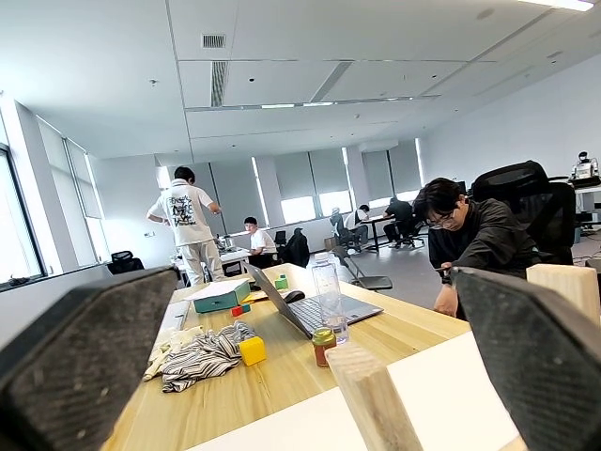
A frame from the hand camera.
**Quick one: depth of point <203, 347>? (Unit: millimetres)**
I'd say 669 mm.

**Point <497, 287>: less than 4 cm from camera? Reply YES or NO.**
NO.

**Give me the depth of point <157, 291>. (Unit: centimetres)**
I'd estimate 7.9 cm.

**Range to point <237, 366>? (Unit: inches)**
Estimated at 24.1 in.

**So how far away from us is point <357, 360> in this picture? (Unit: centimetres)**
It's 15.6 cm away.

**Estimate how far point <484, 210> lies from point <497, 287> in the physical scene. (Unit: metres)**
It's about 1.330 m.

